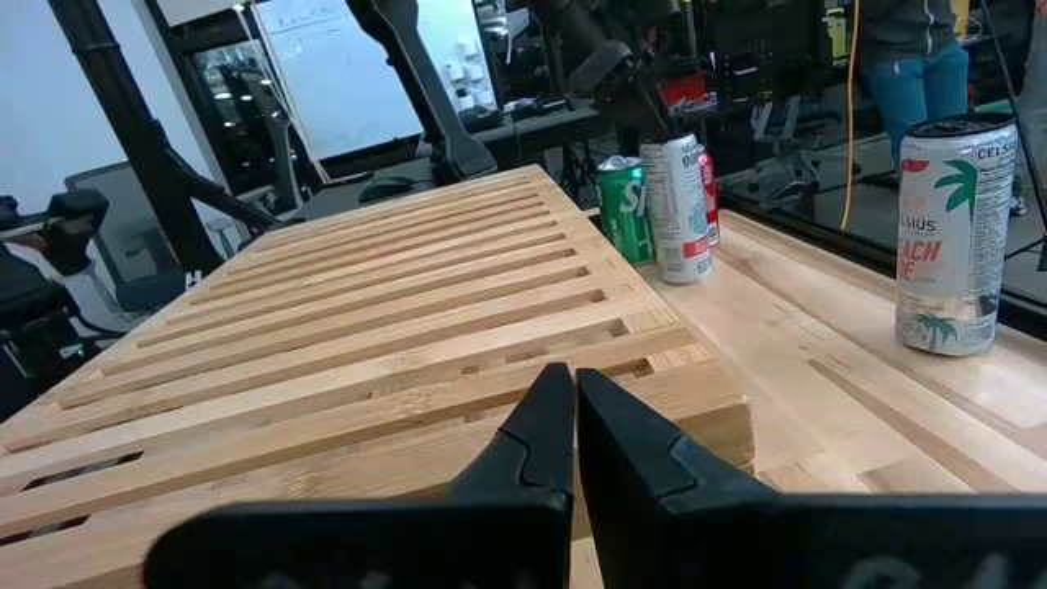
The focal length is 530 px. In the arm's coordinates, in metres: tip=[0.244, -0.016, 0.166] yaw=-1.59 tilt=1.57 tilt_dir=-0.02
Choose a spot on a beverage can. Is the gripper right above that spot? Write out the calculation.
Beverage can: pixel (957, 148)
Going straight down, the gripper lands at: (597, 443)
Offset right in the image ≈ 0.243 m
Offset up in the image ≈ 0.230 m
Image right, in the arm's axes = (cos(yaw), sin(yaw)) = (cos(-1.59), sin(-1.59)) = (-0.019, -1.000)
Image up, in the arm's axes = (-sin(yaw), cos(yaw)) = (1.000, -0.019)
Move = offset right · image right + offset up · image up = 0.243 · (-0.019, -1.000) + 0.230 · (1.000, -0.019) = (0.225, -0.247) m
Target = tip + move = (0.244, -0.016) + (0.225, -0.247) = (0.469, -0.263) m
Distance to move = √(0.225² + (-0.247)²) = 0.334 m
Lined up (within 0.02 m)? 0.334 ≥ 0.02, so no
